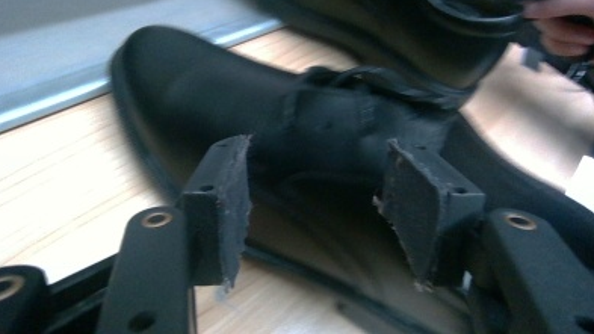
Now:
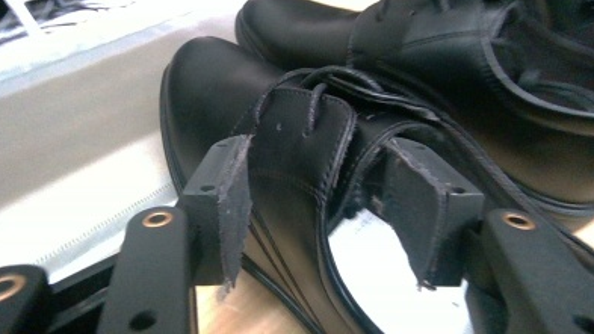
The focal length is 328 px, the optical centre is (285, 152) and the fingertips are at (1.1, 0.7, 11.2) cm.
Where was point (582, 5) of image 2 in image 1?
out of view
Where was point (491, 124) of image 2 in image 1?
[408, 22]
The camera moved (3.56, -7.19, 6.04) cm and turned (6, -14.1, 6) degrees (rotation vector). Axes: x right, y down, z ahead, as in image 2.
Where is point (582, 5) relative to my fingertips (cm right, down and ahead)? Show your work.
Match in image 1: out of view, so can't triangulate
Depth ≈ 16.7 cm
Right of the camera = (x − centre x) × depth ÷ focal length = (582 − 285) × 16.7 ÷ 328 = 15.1 cm
Down from the camera = (y − centre y) × depth ÷ focal length = (5 − 152) × 16.7 ÷ 328 = -7.5 cm
From the fingertips = (right, down, depth) − fingertips = (15.1, -7.5, 16.7) − (1.1, 0.7, 11.2) = (14.0, -8.2, 5.5) cm
Between the fingers? no
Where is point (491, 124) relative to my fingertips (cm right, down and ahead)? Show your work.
Match in image 1: (408, 22)
Lens distortion: small
Corrected for the turn = (408, 22) rotated by (-6, 14.1, -6) degrees = (489, 29)
Parallax in y = 29 − 124 = -95 px
Pixels from centre = 29 − 152 = -123 px
Depth = (focal length × move down − pixels from centre × move ahead) ÷ parallax = (328 × (-7.19) − (-123) × 6.04) ÷ (-95) = (-2358.32 − (-742.92)) ÷ (-95) = -1615.4 ÷ (-95) = 17.0 cm
Right of the camera ≈ 10.8 cm
Down from the camera ≈ -1.4 cm
From the fingertips = (right, down, depth) − fingertips = (10.8, -1.4, 17.0) − (1.1, 0.7, 11.2) = (9.7, -2.1, 5.8) cm
Between the fingers? no
